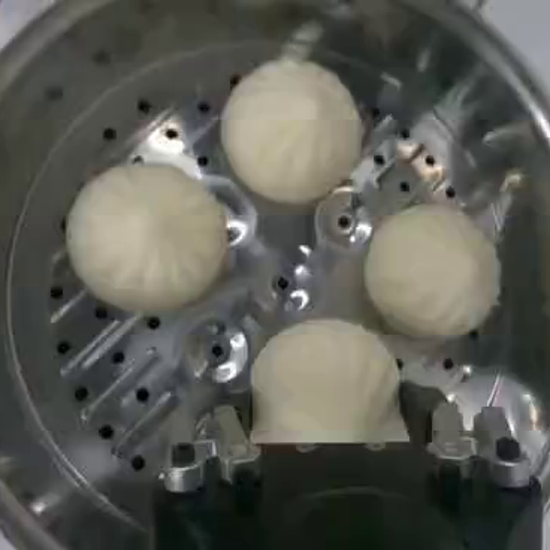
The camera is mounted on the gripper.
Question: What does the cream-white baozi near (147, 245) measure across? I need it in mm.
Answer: 72mm.

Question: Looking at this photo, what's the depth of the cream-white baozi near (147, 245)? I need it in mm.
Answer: 211mm.

